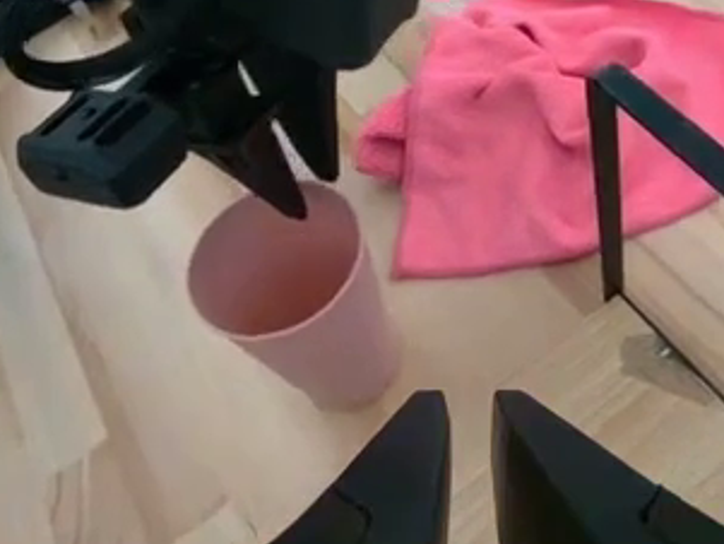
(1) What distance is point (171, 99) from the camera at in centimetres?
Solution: 27.0
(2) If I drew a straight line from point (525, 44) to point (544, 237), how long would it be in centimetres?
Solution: 14.0
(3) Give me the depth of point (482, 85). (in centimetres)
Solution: 47.4
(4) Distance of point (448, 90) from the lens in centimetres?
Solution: 47.3
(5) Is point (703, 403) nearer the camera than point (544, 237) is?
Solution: yes
